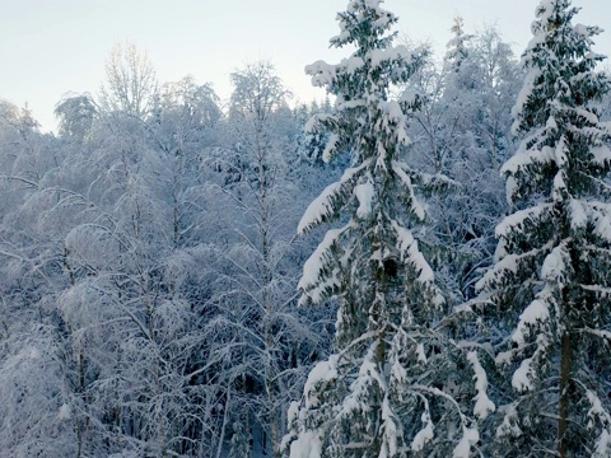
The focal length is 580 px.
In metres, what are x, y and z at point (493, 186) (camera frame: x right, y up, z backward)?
(6.72, 1.53, -20.88)

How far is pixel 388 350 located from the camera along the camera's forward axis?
11063mm

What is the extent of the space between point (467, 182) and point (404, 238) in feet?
38.3

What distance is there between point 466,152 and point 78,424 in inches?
641

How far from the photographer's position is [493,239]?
22202 mm

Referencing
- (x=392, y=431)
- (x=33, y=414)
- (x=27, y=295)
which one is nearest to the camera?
(x=392, y=431)

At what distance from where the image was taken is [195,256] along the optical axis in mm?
17606

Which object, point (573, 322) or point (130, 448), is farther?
point (130, 448)

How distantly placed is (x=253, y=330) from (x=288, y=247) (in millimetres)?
4862

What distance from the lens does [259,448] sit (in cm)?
2829

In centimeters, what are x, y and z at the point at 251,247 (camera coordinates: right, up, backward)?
(-170, -58, -1800)

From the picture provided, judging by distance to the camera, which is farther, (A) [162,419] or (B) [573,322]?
(A) [162,419]

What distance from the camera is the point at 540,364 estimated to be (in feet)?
35.1

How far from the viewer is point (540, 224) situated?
441 inches

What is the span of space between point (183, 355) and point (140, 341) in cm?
326

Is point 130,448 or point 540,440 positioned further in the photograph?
point 130,448

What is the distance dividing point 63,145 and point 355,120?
12.2 m

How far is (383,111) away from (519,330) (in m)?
4.63

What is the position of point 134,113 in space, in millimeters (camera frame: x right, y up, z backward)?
(-6114, 4113, -20413)

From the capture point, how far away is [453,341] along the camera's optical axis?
1135 cm

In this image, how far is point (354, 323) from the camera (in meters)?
11.2

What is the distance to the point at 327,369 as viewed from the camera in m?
10.8

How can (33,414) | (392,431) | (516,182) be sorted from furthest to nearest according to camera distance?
1. (33,414)
2. (516,182)
3. (392,431)
